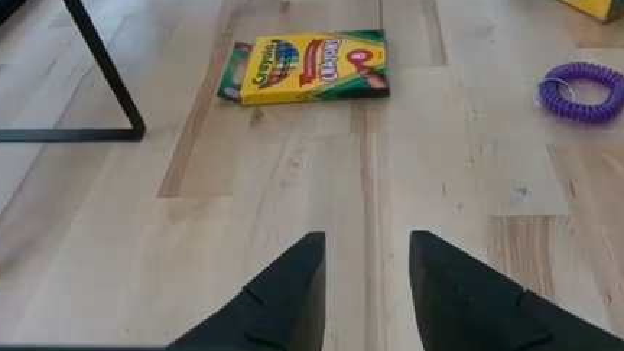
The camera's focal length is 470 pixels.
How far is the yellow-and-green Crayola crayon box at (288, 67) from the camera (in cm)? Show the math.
True size ≈ 11.3 cm
Opposite edges: (224, 72), (384, 62)
Size in the image = √((384 − 224)² + (72 − 62)²) = 160 px
Depth = focal length × true size ÷ size in the image = 470 × 11.3 ÷ 160 = 33.2 cm
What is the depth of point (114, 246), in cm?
24.5
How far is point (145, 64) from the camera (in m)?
0.364
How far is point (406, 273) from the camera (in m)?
0.215
